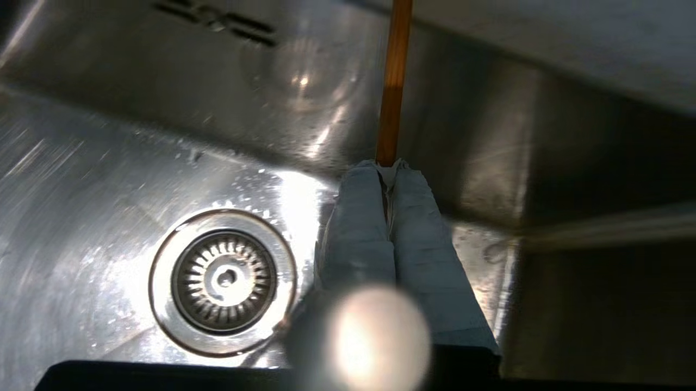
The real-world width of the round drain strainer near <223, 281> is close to 0.083 m.
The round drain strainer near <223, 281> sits 0.288 m from the camera.
